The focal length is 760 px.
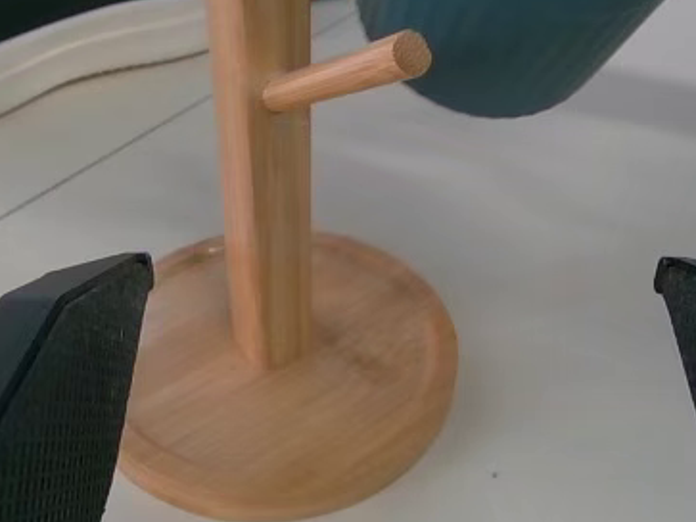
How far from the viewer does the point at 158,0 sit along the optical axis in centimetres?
41.5

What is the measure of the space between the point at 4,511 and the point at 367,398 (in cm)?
18.7

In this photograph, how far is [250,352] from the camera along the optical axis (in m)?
0.249

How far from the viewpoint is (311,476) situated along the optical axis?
0.224m

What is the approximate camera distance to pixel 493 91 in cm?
20.0

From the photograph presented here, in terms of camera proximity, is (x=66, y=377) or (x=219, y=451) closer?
(x=66, y=377)

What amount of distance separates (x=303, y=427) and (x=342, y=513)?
0.028 meters

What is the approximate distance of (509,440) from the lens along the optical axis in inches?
9.71

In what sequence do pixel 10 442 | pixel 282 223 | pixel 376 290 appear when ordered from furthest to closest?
1. pixel 376 290
2. pixel 282 223
3. pixel 10 442

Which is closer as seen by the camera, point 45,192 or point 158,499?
point 158,499

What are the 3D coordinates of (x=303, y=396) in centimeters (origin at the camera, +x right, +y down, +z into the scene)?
(-1.4, 4.3, 24.5)

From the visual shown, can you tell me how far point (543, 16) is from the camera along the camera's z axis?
0.540ft

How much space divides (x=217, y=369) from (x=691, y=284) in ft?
0.590

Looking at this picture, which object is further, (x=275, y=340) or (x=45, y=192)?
(x=45, y=192)

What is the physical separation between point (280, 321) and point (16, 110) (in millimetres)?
245

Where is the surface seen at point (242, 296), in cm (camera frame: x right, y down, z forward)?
(-3.2, 1.1, 23.4)

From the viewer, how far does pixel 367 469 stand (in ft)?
0.741

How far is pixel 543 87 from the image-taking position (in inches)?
7.77

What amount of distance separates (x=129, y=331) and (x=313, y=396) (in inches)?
5.99

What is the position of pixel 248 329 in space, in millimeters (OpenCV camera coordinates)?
(-32, 21, 242)

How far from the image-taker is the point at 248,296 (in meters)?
0.232

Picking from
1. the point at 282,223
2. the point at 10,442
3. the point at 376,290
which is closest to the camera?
the point at 10,442

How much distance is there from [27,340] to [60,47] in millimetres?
362
